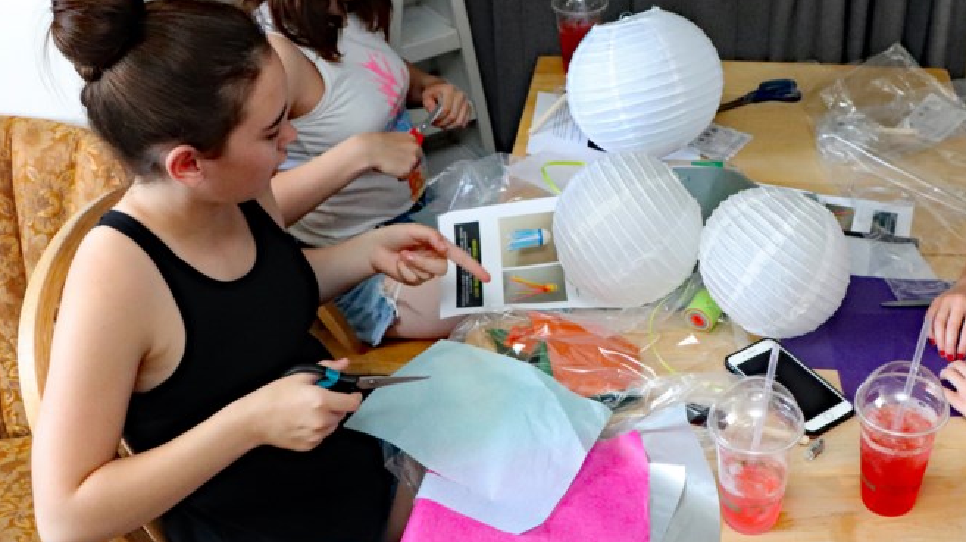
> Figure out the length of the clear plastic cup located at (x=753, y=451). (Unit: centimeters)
Best guess, 14.0 centimeters.
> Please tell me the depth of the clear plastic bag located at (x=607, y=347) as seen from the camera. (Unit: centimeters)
Around 155.9 centimeters.
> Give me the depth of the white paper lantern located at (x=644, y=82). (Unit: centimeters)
I'd say 180.1 centimeters.
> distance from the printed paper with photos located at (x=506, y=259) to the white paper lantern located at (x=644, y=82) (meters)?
The distance is about 0.281 meters.
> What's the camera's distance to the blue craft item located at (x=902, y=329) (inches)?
63.1 inches.
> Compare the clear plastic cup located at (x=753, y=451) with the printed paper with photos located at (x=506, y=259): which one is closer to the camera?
That's the clear plastic cup.
